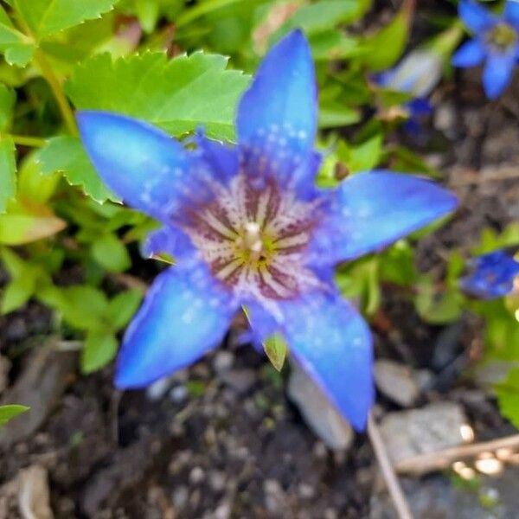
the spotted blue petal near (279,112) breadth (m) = 0.009
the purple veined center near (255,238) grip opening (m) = 0.018
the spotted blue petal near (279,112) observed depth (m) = 0.165
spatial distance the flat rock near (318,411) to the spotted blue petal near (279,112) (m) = 0.080
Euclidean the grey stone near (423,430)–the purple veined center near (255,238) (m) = 0.069
